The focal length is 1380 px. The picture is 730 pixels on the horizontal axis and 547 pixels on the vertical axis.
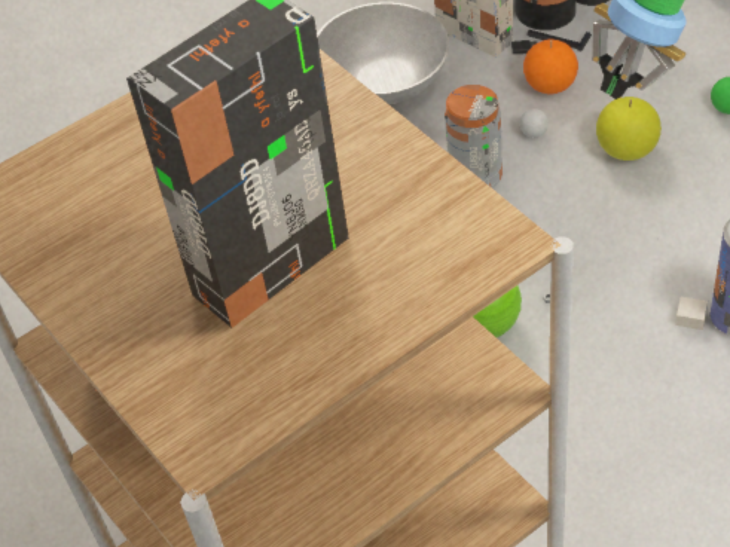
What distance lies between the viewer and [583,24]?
67.17 inches

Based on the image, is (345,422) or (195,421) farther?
(345,422)

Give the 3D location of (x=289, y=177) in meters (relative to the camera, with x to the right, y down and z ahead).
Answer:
(-0.043, -0.054, 0.787)

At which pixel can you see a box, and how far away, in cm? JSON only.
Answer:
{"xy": [244, 153], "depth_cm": 74.8}

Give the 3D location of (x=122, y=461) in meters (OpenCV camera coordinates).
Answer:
(-0.167, 0.130, 0.963)

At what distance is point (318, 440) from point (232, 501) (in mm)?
73

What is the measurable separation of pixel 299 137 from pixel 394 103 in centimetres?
85.1

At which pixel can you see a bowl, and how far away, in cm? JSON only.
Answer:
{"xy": [387, 48], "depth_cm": 169.6}

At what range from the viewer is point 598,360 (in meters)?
1.376

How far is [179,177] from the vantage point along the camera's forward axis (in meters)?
0.740

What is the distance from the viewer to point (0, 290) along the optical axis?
4.960ft

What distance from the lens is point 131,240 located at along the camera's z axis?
2.886ft

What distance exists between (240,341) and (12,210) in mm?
194

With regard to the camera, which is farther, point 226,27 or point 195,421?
point 195,421

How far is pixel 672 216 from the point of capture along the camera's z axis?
4.887 feet

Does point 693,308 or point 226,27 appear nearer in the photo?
point 226,27

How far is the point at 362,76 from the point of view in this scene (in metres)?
1.675

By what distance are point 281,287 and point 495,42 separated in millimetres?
897

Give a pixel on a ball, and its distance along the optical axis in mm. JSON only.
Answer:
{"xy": [534, 122], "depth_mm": 1562}

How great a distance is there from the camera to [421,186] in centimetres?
88.6
